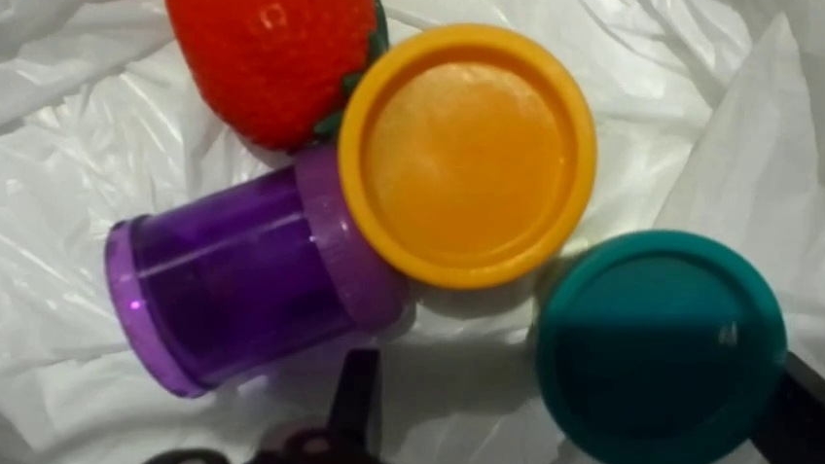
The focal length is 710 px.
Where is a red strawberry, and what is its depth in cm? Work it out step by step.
Pixel: (270, 41)
Edges: (190, 70), (381, 4)
Size in pixels = √((381 - 190)² + (70 - 4)²) = 202 px
Actual size ≈ 4.6 cm
Depth = focal length · actual size / size in pixels = 710 · 4.6 / 202 = 16.2 cm
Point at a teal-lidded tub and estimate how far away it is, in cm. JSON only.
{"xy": [661, 351], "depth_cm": 15.1}
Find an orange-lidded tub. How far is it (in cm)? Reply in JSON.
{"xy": [467, 156], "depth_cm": 14.5}
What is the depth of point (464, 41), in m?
0.14
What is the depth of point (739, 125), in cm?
17.2
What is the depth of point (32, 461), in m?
0.20
